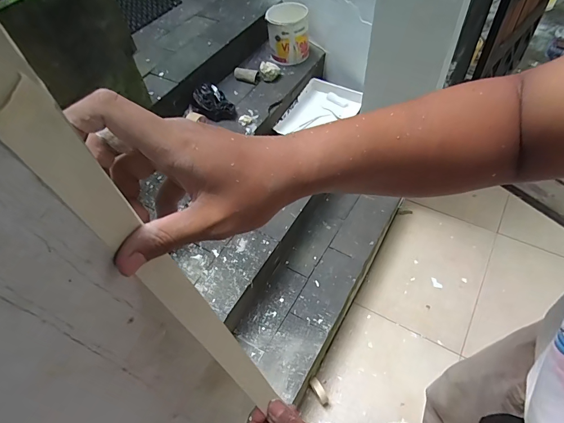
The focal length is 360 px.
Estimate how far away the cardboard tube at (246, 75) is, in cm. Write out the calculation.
Edge pixels: (233, 73), (258, 77)
True span ≈ 11.4 cm
Span in the image = √((258 - 233)² + (77 - 73)²) = 25 px
Depth = focal length × true span / span in the image = 360 × 11.4 / 25 = 164.2 cm
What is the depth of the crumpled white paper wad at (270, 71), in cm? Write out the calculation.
Edge pixels: (259, 71), (281, 71)
True span ≈ 9.6 cm
Span in the image = 281 - 259 = 22 px
Depth = focal length × true span / span in the image = 360 × 9.6 / 22 = 157.1 cm
